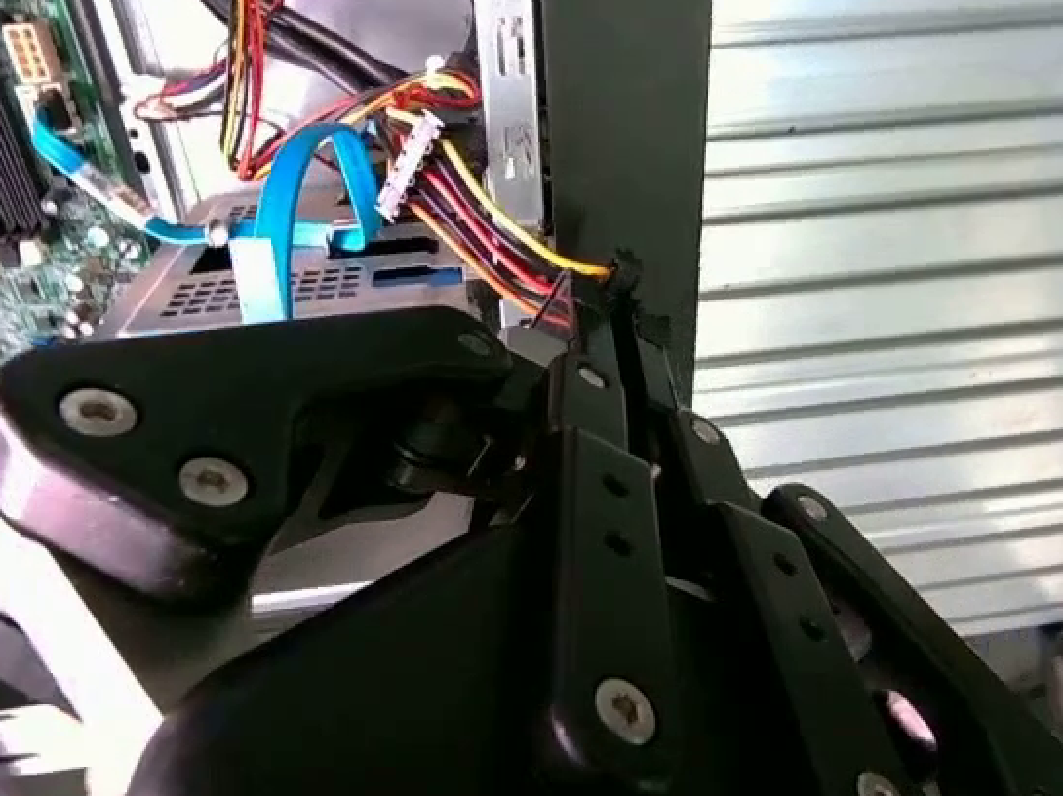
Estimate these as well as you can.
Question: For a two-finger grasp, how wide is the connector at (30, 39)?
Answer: 16 mm.

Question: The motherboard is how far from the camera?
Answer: 296 mm.

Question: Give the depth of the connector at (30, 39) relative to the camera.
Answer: 270 mm.

